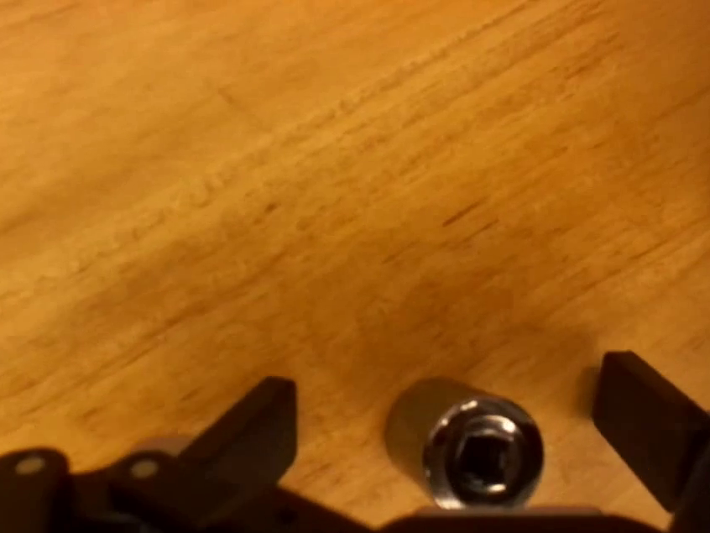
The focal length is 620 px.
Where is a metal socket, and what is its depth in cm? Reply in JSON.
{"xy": [459, 440], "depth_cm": 12.4}
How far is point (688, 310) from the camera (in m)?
0.16
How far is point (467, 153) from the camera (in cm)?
14.6
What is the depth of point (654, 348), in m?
0.16
